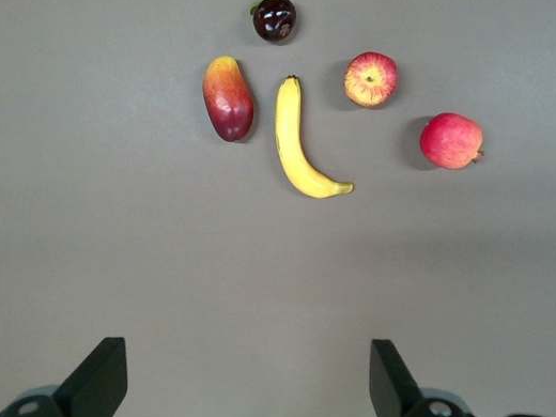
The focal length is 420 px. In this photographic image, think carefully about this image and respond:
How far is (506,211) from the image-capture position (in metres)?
0.621

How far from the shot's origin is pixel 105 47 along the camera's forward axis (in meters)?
0.643

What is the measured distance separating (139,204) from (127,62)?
227mm

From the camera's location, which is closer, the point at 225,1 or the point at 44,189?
the point at 225,1

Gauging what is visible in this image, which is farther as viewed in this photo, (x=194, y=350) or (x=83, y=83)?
(x=194, y=350)

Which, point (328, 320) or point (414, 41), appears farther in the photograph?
point (328, 320)

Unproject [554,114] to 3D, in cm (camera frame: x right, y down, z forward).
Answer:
(39.4, -13.4, 58.9)

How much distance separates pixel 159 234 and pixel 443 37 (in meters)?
0.530

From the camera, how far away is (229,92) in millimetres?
584

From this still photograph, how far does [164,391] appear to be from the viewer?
750 mm

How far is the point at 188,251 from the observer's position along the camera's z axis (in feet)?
2.272

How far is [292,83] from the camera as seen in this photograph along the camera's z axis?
0.597 meters

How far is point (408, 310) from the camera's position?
26.31 inches

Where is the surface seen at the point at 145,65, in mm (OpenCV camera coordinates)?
(-207, -223, 642)

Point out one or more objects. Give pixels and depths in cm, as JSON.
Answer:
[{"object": "banana", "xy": [297, 142], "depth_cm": 61.0}]

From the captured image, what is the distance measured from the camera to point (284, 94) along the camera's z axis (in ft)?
1.961

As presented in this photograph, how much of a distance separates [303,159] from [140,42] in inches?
12.33

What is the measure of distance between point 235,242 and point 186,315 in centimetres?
16.2
